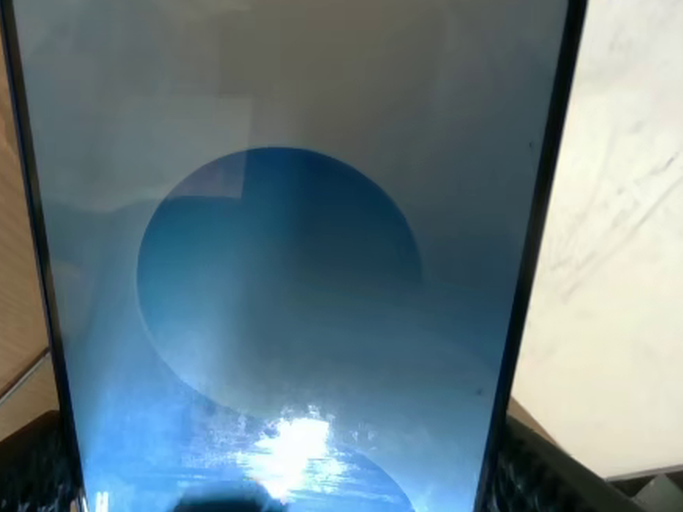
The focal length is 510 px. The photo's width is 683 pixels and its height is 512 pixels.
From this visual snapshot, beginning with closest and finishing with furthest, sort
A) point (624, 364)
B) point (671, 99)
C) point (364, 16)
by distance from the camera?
point (364, 16) → point (671, 99) → point (624, 364)

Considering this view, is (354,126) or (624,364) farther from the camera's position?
(624,364)

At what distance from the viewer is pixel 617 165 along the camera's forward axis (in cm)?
42.9

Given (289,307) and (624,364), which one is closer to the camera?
(289,307)

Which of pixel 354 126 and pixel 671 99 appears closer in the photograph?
pixel 354 126

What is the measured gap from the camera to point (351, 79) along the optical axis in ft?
0.233

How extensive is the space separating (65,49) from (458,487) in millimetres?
94

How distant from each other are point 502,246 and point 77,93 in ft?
0.216

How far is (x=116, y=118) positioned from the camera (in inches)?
2.71

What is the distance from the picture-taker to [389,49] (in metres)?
0.071

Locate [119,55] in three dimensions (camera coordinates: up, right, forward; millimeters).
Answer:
(27, -30, 66)

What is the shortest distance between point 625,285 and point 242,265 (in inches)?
20.15

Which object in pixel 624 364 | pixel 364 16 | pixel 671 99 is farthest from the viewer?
pixel 624 364

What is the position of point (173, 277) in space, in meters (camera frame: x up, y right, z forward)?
(-0.003, -0.026, 0.077)

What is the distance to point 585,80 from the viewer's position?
0.407 meters

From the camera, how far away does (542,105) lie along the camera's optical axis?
0.074 m

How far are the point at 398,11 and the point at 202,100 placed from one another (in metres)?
0.029

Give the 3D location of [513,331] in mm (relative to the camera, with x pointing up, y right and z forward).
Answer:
(-12, 27, 86)

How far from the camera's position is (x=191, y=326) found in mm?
80

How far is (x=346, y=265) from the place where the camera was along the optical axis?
7.9 centimetres

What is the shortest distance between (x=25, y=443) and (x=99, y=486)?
20 millimetres

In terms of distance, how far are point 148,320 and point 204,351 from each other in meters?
0.010

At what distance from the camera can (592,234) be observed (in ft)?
1.641
